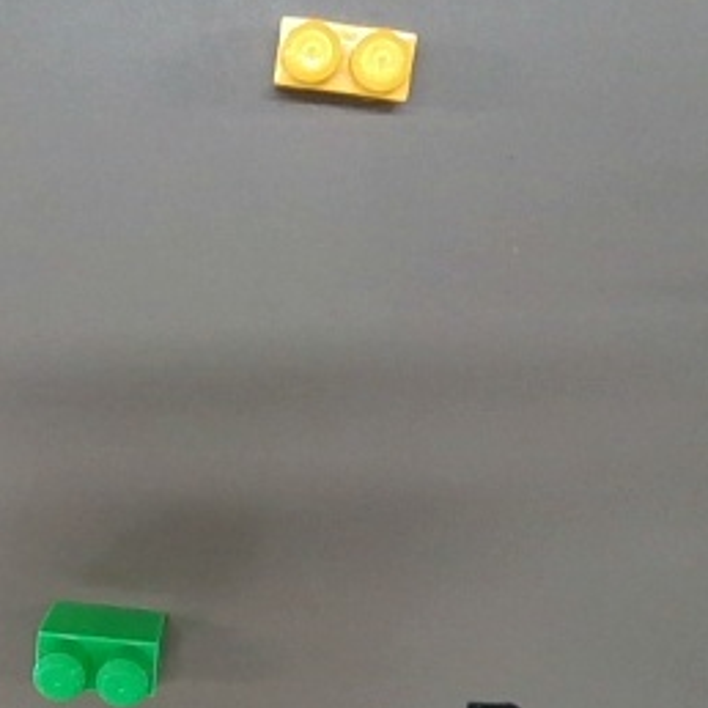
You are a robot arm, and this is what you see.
**If the yellow block @ (319, 53) tows the green brick @ (108, 649) behind it, which way is the pair heading in the image, left or right?
a. right
b. left**
a

**If the photo were mistakenly rotated 180 degrees and then flipped top-to-bottom, which side of centre would the green brick @ (108, 649) be on, left or right?
a. right
b. left**
a

**In a NumPy image array indexed as img[row, col] with row 0 at the top, is the row index of the green brick @ (108, 649) smaller than that of the yellow block @ (319, 53)?
a. yes
b. no**
b

